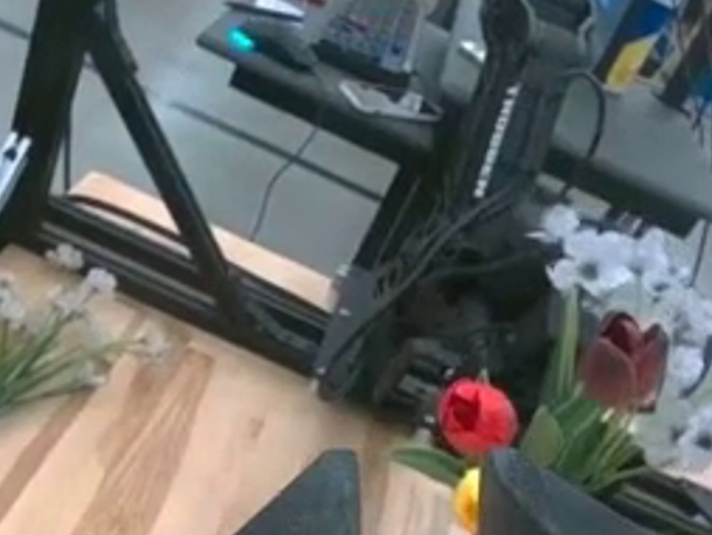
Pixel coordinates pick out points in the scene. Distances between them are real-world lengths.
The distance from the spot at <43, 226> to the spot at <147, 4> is 3.26 metres.
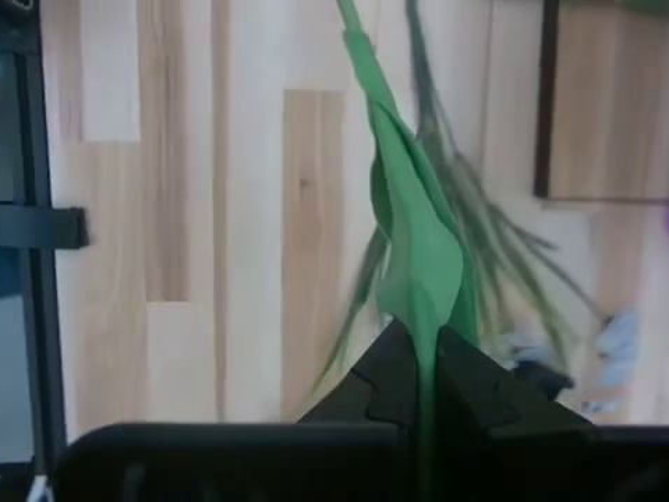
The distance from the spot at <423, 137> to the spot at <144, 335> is 0.22 metres.
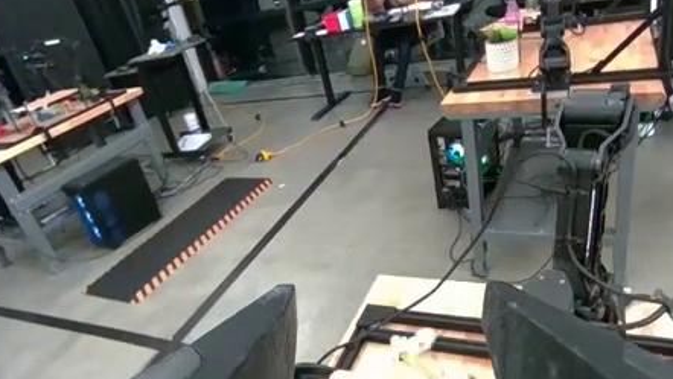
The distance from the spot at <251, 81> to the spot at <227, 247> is 3.47 metres.
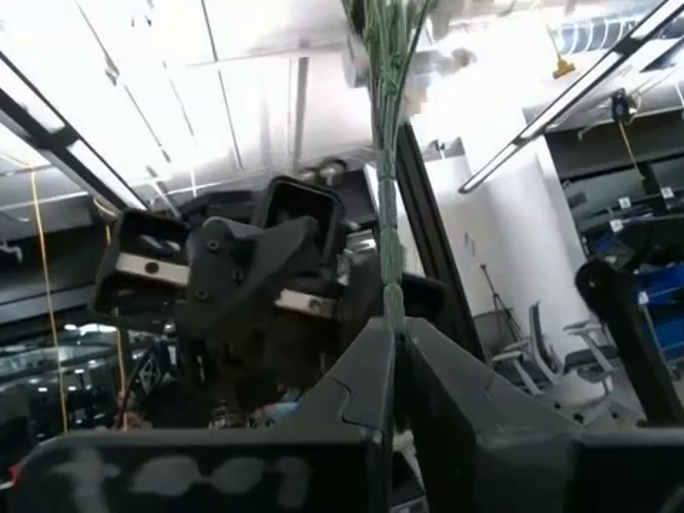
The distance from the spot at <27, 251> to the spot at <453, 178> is 4.21 metres.
